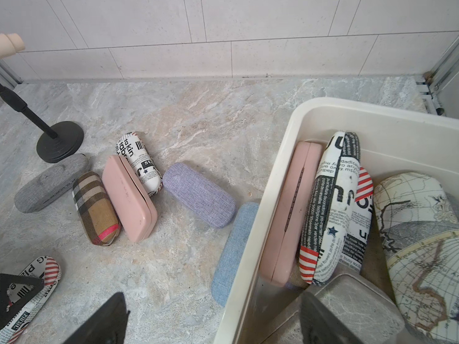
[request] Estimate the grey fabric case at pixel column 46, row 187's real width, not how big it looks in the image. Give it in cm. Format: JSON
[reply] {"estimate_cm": 6.2}
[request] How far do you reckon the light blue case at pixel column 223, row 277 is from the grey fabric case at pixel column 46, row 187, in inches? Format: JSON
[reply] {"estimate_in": 16.1}
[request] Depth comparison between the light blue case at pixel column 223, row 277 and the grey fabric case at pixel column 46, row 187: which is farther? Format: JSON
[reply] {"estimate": "grey fabric case"}
